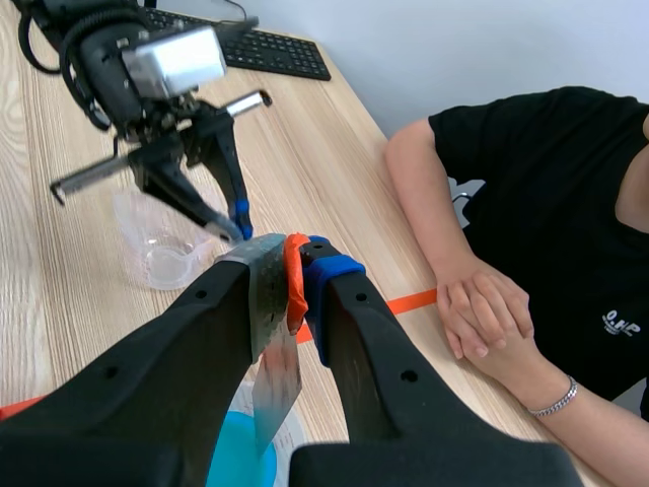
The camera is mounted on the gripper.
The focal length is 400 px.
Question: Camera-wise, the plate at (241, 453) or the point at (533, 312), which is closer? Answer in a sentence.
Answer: Comparing the plate at (241, 453) with the point at (533, 312), the nearer to the camera is the plate at (241, 453).

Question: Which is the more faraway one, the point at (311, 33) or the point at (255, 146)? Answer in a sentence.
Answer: In this photo, of the point at (311, 33) and the point at (255, 146), the more distant one is the point at (311, 33).

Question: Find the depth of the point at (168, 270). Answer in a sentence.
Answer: Relative to the camera, the point at (168, 270) sits at a depth of 42.0 cm.

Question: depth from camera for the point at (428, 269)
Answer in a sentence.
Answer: The distance from the camera to the point at (428, 269) is 58.6 cm.

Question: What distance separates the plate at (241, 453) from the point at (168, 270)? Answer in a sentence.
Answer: The distance of the plate at (241, 453) from the point at (168, 270) is about 19.8 cm.

